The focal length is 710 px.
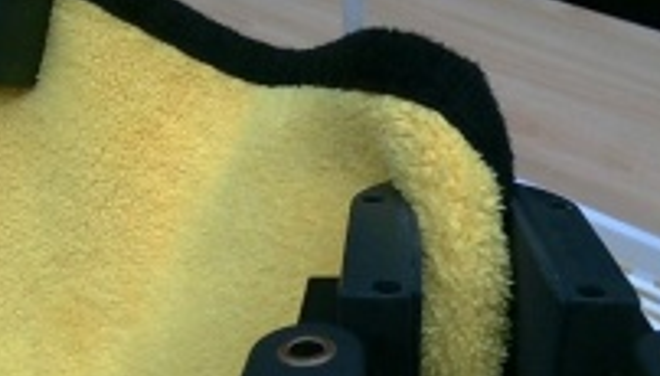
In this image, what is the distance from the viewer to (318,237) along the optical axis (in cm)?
11.4

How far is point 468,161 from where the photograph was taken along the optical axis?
0.10 meters

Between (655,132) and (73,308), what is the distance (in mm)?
332

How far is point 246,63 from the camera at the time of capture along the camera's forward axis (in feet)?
0.47

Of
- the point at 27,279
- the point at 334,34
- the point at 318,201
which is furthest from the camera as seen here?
the point at 334,34

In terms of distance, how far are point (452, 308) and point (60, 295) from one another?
3.42 inches

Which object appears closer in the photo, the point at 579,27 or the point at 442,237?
the point at 442,237

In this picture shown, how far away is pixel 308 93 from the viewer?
12.4 cm

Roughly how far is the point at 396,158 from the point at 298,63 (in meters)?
0.04

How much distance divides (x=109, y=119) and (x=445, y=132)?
0.08 meters

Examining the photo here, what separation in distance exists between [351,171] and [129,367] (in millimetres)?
58

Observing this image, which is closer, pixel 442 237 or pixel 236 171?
pixel 442 237

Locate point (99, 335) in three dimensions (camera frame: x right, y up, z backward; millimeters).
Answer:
(-43, -28, -138)

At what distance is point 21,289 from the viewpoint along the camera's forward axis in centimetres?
14.4

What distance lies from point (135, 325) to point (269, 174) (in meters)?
0.04

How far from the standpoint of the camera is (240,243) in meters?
0.13

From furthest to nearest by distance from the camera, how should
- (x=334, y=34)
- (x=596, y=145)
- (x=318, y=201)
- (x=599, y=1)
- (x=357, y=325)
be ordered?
(x=599, y=1), (x=334, y=34), (x=596, y=145), (x=318, y=201), (x=357, y=325)

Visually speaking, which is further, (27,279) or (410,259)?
(27,279)

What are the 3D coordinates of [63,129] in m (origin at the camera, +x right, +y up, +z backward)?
(-0.056, 0.012, -0.156)

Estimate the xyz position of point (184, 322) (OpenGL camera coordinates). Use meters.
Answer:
(-0.026, -0.024, -0.129)

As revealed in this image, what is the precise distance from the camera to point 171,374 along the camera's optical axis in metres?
0.13

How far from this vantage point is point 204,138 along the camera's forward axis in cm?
14.2

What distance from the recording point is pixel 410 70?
104 mm
